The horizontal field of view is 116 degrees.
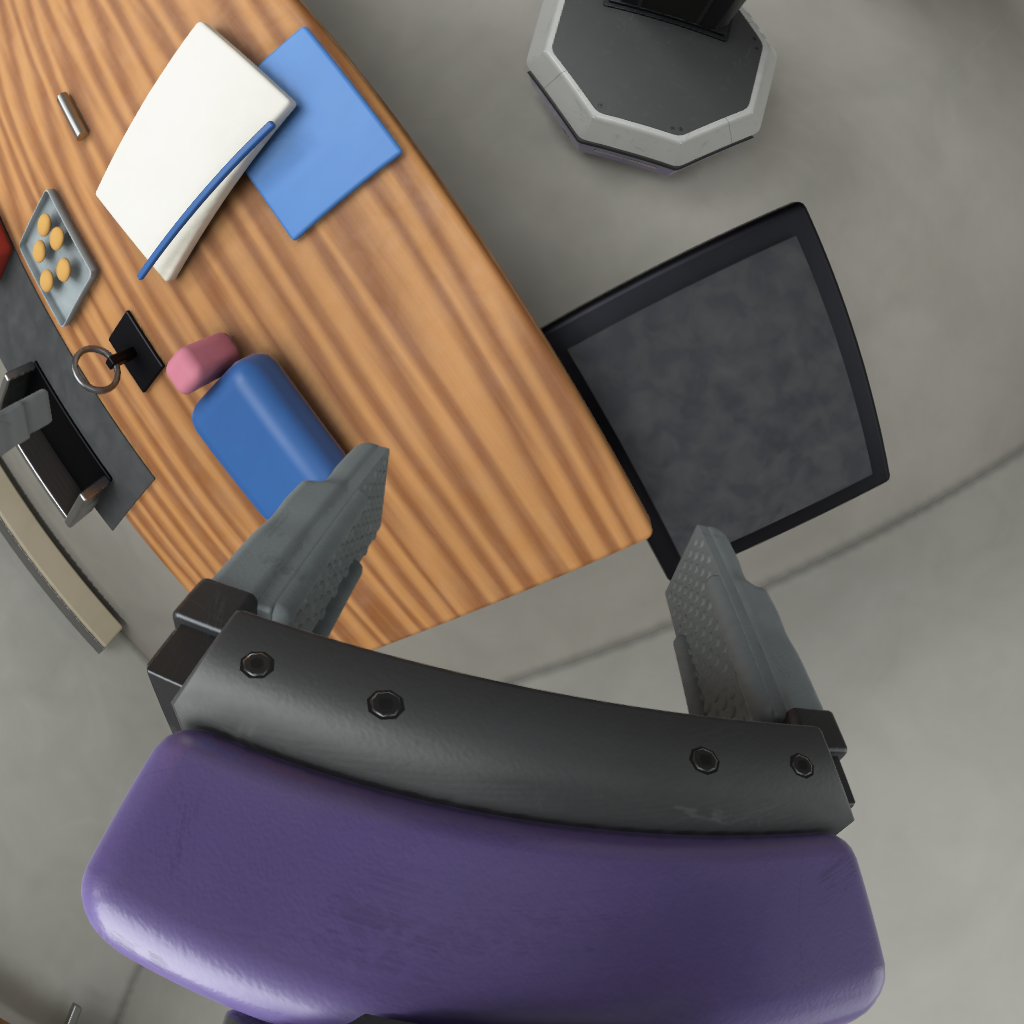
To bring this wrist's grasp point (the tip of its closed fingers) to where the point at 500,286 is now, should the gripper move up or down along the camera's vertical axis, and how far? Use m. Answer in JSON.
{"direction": "up", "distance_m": 0.240}

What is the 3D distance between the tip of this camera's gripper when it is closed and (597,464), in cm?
44.3

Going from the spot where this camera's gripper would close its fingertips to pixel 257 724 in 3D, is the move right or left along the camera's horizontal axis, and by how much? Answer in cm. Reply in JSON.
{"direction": "left", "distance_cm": 3.7}

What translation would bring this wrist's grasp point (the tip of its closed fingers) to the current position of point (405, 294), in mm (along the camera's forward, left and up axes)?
(352, 123, 240)

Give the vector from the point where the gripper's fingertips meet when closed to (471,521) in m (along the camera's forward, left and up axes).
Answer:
(0.491, 0.059, -0.008)

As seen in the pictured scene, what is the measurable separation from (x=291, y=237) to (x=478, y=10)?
0.973 meters

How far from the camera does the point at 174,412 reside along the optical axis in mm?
611

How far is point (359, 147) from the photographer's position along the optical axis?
1.358 feet

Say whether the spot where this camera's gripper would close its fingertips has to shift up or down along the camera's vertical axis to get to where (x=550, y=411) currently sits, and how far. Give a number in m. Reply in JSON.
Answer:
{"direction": "up", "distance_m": 0.117}

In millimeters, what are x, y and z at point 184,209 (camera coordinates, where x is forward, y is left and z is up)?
(436, 390, 360)

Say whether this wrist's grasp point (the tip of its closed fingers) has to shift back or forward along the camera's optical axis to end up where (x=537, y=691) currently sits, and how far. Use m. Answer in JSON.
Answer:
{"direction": "back", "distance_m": 0.087}

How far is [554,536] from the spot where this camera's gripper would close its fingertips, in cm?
49.0

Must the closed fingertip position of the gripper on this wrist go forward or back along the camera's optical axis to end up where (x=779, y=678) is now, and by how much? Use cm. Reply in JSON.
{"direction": "back", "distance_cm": 6.2}

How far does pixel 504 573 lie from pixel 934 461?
58.48 inches

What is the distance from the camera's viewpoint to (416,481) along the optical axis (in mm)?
623

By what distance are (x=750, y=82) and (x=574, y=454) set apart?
2.821 ft

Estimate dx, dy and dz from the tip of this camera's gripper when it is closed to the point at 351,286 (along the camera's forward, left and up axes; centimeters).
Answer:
(35.1, 18.6, 25.5)

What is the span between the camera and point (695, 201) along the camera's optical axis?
0.995 meters

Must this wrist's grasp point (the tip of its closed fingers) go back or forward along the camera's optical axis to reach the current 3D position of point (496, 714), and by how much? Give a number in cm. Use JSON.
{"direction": "back", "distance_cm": 9.2}

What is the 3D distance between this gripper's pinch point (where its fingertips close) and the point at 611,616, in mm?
1582
